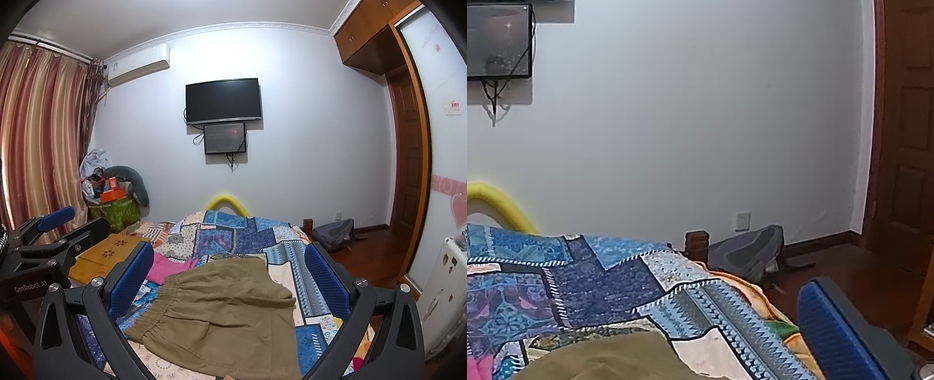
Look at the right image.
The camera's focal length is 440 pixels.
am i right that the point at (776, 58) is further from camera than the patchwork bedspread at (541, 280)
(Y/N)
Y

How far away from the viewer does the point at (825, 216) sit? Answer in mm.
2542 mm

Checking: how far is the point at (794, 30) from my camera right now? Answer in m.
2.120 m

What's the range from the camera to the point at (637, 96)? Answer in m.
1.791 m

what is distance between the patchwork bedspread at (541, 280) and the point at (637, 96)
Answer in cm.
110.1 cm

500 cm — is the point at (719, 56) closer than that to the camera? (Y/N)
Y

